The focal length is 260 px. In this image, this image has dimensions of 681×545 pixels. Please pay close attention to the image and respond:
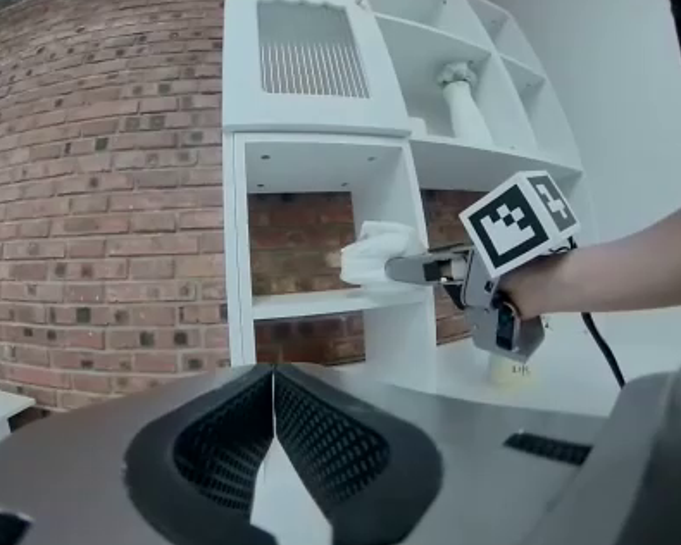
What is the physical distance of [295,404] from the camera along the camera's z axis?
9.4 cm

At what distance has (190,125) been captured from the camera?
0.544 metres

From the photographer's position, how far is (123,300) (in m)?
0.481

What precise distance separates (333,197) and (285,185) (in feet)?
0.657

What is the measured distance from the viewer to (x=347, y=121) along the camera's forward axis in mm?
355

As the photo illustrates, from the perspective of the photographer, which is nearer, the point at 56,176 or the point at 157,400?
the point at 157,400

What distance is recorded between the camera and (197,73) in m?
0.547

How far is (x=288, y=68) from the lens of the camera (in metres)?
0.336

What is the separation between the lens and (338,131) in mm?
362

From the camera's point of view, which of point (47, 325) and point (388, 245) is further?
point (47, 325)

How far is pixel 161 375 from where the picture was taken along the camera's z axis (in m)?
0.513

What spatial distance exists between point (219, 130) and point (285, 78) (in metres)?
0.346

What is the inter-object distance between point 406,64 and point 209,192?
62.2 centimetres

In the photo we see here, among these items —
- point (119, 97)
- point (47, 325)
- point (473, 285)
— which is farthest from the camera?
point (119, 97)

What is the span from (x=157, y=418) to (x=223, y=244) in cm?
57.5

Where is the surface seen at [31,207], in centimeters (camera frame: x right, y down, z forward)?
(-80.2, -14.9, 37.0)

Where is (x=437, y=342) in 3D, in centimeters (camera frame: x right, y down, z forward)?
(29.2, 20.9, 79.7)

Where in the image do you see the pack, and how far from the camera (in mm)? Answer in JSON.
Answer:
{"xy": [374, 252], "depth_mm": 335}
